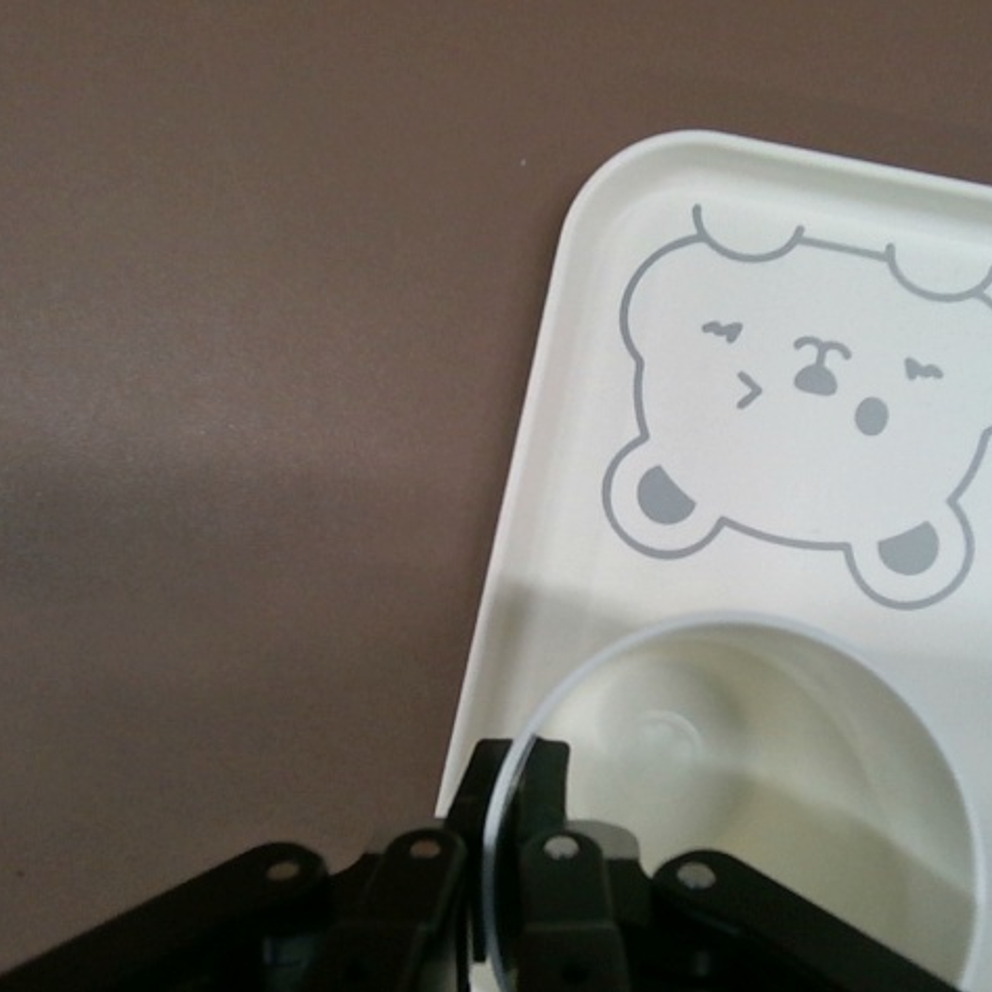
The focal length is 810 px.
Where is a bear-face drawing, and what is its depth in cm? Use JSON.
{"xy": [813, 409], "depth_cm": 20.4}
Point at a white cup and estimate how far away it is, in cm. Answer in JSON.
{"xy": [760, 806], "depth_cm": 19.0}
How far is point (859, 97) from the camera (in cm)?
21.0
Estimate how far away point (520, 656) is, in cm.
20.3
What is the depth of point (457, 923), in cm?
11.6
